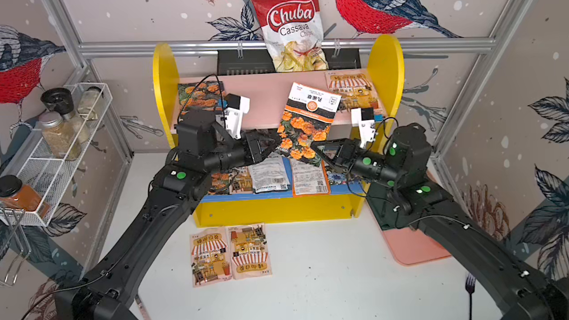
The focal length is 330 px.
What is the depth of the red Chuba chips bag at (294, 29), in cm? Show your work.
Physical size ≈ 16.3 cm
Opposite edges: (264, 34), (323, 24)
Apparent size = sqrt((323 - 264)^2 + (34 - 24)^2) = 60 px
Depth = focal length * physical size / apparent size = 330 * 16.3 / 60 = 89.7 cm
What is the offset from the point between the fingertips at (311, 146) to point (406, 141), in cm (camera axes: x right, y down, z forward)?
14.5, 0.4, -14.3
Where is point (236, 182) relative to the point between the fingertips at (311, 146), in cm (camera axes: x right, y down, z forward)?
-18.5, 8.1, 23.3
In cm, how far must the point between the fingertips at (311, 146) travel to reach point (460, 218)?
31.4
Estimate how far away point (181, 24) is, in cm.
92.0
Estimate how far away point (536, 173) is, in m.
0.827
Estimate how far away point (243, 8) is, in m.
0.911
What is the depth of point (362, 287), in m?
0.897
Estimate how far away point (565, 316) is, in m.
0.424
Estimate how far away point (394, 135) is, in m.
0.582
